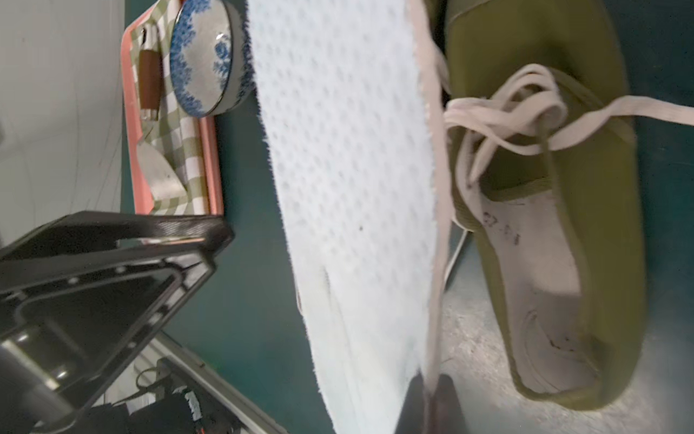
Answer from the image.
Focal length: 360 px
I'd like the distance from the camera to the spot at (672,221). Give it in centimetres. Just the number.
17.9
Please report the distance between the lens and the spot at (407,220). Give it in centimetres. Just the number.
8.1
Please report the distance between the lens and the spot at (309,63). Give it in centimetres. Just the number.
8.8
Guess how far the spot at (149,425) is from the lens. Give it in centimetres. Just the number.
51.9
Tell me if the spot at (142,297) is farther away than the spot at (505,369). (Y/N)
N
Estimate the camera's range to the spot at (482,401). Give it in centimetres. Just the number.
27.1
